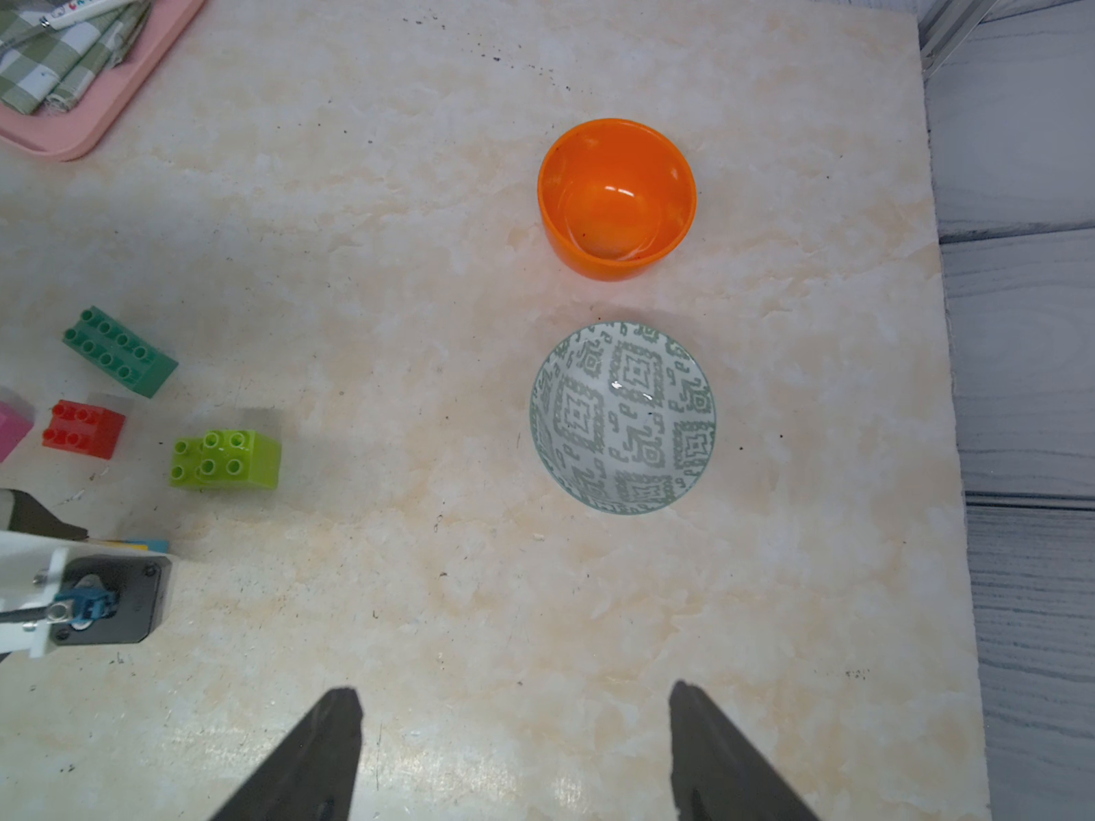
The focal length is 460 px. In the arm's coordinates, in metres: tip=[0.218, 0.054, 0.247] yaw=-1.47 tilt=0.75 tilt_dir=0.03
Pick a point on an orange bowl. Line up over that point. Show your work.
Orange bowl: at (616, 198)
Spot straight below the gripper: (495, 615)
Error right in the image ≈ 0.091 m
Error up in the image ≈ 0.302 m
Image right, in the arm's axes = (cos(yaw), sin(yaw)) = (cos(-1.47), sin(-1.47)) = (0.101, -0.995)
Image up, in the arm's axes = (-sin(yaw), cos(yaw)) = (0.995, 0.101)
Move = error right × image right + error up × image up = 0.091 × (0.101, -0.995) + 0.302 × (0.995, 0.101) = (0.310, -0.060) m
Target = tip + move = (0.218, 0.054) + (0.310, -0.060) = (0.528, -0.006) m
Length of the move = √(0.310² + (-0.060)²) = 0.316 m
Lined up to begin with (within 0.02 m)? 0.316 ≥ 0.02, so no
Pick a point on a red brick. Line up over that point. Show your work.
Red brick: at (81, 429)
Spot straight below the gripper: (495, 615)
Error right in the image ≈ -0.286 m
Error up in the image ≈ 0.111 m
Image right, in the arm's axes = (cos(yaw), sin(yaw)) = (cos(-1.47), sin(-1.47)) = (0.101, -0.995)
Image up, in the arm's axes = (-sin(yaw), cos(yaw)) = (0.995, 0.101)
Move = error right × image right + error up × image up = -0.286 × (0.101, -0.995) + 0.111 × (0.995, 0.101) = (0.082, 0.296) m
Target = tip + move = (0.218, 0.054) + (0.082, 0.296) = (0.300, 0.350) m
Length of the move = √(0.082² + 0.296²) = 0.307 m
Lined up to begin with (within 0.02 m)? 0.307 ≥ 0.02, so no
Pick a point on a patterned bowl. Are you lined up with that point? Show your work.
Patterned bowl: at (623, 419)
Spot straight below the gripper: (495, 615)
Error right in the image ≈ 0.088 m
Error up in the image ≈ 0.127 m
Image right, in the arm's axes = (cos(yaw), sin(yaw)) = (cos(-1.47), sin(-1.47)) = (0.101, -0.995)
Image up, in the arm's axes = (-sin(yaw), cos(yaw)) = (0.995, 0.101)
Move = error right × image right + error up × image up = 0.088 × (0.101, -0.995) + 0.127 × (0.995, 0.101) = (0.135, -0.075) m
Target = tip + move = (0.218, 0.054) + (0.135, -0.075) = (0.353, -0.021) m
Length of the move = √(0.135² + (-0.075)²) = 0.154 m
Lined up (within 0.02 m)? 0.154 ≥ 0.02, so no
